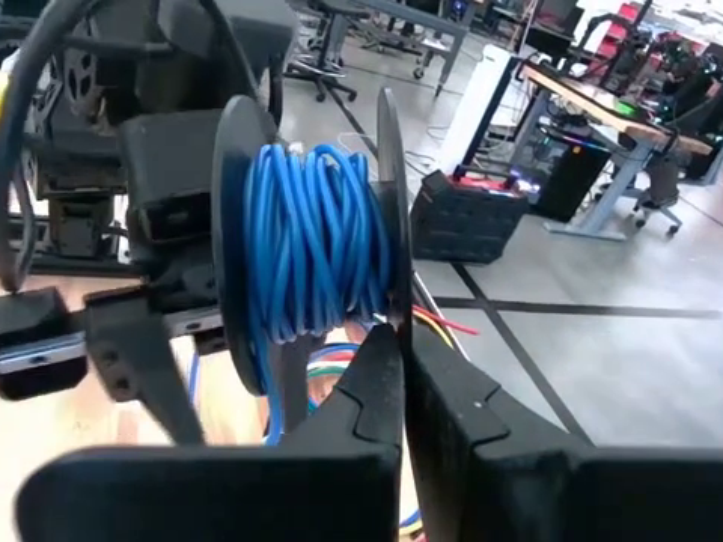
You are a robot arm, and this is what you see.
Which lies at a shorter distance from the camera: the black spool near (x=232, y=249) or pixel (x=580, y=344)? I'd say the black spool near (x=232, y=249).
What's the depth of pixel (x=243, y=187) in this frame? About 0.11 meters from the camera.
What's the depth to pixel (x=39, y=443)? Looks like 0.33 meters.
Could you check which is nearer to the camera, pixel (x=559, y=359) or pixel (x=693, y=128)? Pixel (x=559, y=359) is closest.
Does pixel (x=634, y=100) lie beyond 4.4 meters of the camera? No.
